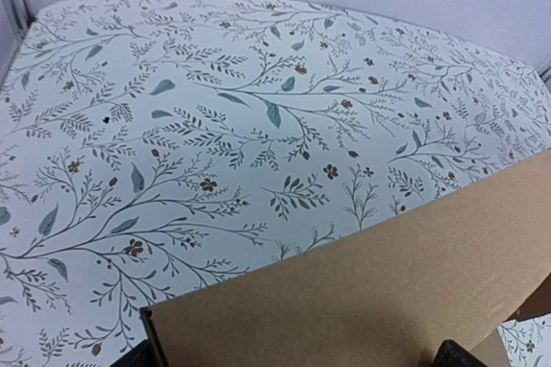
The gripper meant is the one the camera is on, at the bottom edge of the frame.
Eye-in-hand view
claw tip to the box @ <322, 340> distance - 12 mm
